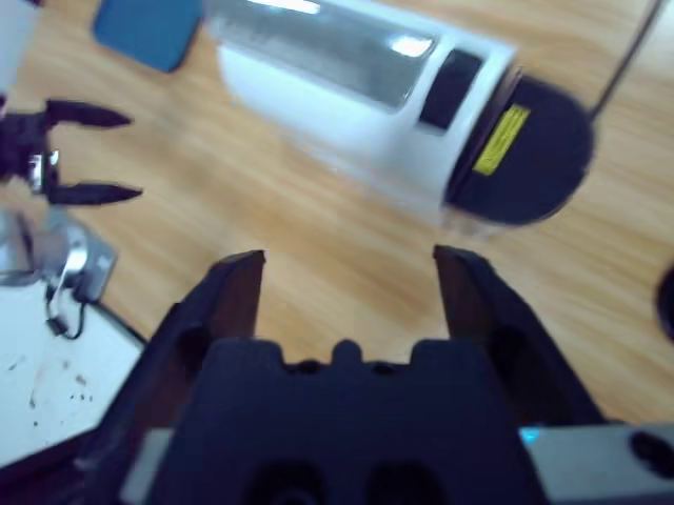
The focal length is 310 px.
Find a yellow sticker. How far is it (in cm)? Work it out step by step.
Location: (511, 123)
Endpoints: (481, 173), (521, 106)
Size in pixels = √((521 - 481)² + (173 - 106)²) = 78 px
Real size ≈ 5.2 cm
Depth = focal length · real size / size in pixels = 310 · 5.2 / 78 = 20.7 cm
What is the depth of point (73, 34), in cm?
56.5
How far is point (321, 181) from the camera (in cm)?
43.1
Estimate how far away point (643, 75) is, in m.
0.327
